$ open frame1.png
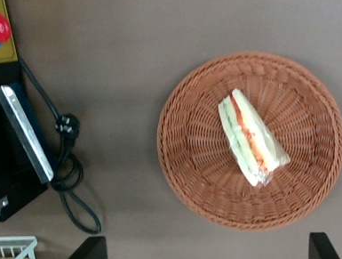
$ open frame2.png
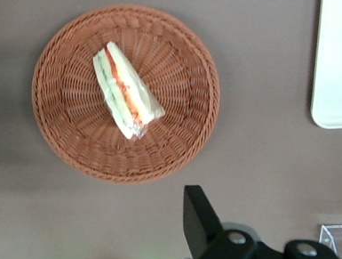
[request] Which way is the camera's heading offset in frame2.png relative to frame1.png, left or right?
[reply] Right
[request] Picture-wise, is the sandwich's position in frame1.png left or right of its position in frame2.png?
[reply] Right
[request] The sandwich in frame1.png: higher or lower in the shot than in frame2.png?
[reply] Lower
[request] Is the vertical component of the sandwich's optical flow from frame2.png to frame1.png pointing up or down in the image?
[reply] Down
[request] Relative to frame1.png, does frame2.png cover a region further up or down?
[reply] Down
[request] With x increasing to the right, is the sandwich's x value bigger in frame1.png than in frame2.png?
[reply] Yes
